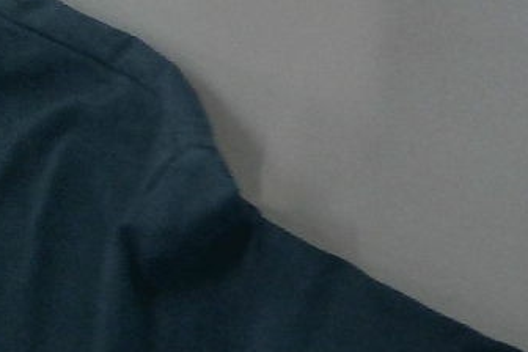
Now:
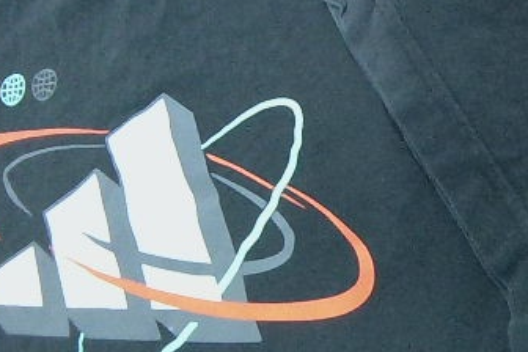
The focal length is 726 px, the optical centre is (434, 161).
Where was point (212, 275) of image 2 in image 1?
out of view
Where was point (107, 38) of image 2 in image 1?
out of view
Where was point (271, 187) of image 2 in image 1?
out of view
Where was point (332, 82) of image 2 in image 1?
out of view
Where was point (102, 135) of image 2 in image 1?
out of view
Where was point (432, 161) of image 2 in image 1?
out of view
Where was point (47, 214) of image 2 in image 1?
out of view
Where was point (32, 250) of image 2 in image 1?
out of view
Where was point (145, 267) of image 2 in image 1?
out of view
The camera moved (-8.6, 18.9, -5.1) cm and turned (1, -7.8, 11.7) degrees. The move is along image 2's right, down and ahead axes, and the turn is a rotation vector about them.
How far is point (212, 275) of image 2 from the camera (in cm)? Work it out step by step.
In image 1: out of view, so can't triangulate
Depth ≈ 31.6 cm
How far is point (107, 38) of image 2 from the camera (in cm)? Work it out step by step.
In image 1: out of view, so can't triangulate
Depth ≈ 36.8 cm
